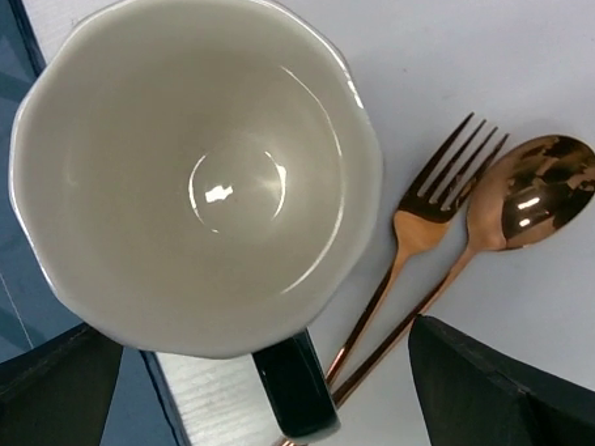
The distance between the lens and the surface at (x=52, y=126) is 11.2 cm.
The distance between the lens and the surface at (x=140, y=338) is 11.2 cm.
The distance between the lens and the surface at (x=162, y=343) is 11.3 cm.
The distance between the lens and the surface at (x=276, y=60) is 11.7 cm.
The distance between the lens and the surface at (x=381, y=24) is 22.4 cm.
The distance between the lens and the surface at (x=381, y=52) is 22.5 cm.
